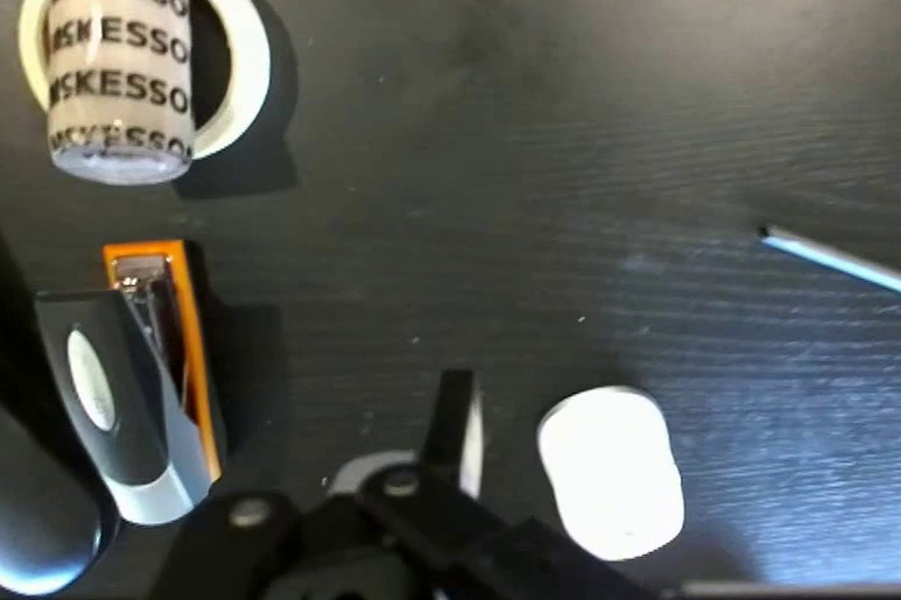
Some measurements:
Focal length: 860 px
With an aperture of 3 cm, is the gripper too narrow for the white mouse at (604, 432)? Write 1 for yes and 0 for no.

1

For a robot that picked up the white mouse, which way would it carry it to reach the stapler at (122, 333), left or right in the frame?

Left

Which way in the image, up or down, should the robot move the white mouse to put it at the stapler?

Up

